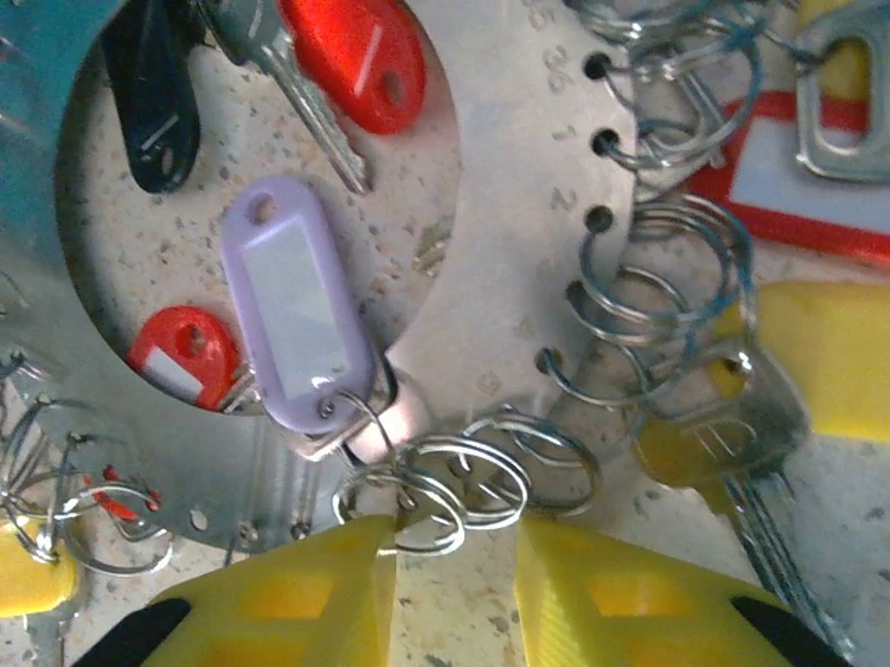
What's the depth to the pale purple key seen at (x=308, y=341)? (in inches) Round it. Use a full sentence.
The pale purple key seen at (x=308, y=341) appears at a camera distance of 4 inches.
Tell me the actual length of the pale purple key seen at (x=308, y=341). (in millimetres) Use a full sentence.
Measured along its longest side, the pale purple key seen at (x=308, y=341) is about 49 millimetres.
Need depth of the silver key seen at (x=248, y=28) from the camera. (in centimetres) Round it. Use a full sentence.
The silver key seen at (x=248, y=28) sits 10 centimetres from the camera.
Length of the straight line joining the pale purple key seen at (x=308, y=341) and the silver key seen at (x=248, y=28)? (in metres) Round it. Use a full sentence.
The distance of the pale purple key seen at (x=308, y=341) from the silver key seen at (x=248, y=28) is about 0.06 metres.
